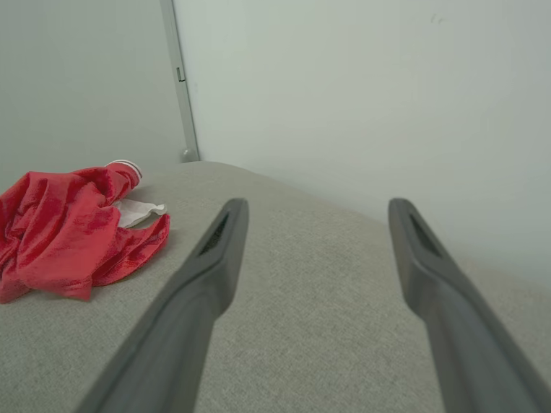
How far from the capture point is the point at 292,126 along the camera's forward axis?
740 mm

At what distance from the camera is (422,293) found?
0.257ft

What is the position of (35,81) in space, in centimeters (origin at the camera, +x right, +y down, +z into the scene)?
(-47.9, -25.0, 72.8)

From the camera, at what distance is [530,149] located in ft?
1.44

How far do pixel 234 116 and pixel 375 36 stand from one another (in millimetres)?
423

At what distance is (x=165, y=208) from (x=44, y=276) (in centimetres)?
16.3

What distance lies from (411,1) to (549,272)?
0.45 m

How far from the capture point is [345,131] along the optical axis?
64.8 centimetres

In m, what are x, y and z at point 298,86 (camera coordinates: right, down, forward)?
(0.046, -0.240, 0.687)

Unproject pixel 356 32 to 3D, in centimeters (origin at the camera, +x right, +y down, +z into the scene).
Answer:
(13.3, -29.0, 55.7)

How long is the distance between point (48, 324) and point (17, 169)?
1.858ft

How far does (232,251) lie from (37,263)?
34.2cm

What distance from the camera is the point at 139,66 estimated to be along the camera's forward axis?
854 mm

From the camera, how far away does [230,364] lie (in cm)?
28.6

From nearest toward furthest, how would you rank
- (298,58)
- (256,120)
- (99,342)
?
(99,342) < (298,58) < (256,120)

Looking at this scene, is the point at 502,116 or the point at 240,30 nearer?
the point at 502,116

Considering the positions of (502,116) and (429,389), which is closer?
(429,389)

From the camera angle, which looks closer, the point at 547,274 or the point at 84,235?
the point at 84,235

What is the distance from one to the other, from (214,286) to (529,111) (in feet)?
1.67

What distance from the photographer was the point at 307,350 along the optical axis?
29.1cm

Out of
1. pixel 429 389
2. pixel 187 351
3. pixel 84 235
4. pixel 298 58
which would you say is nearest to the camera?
pixel 187 351

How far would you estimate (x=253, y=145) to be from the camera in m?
0.85

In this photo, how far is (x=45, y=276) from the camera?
0.35 meters
